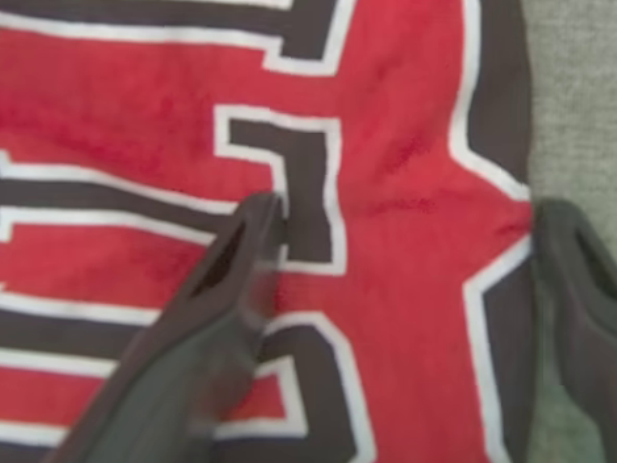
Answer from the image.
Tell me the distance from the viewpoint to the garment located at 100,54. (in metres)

0.099

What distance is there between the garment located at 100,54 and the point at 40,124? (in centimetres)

1.5

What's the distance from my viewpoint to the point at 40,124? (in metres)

0.104

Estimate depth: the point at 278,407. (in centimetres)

9.2

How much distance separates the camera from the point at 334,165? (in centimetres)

9.7

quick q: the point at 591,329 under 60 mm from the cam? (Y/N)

N

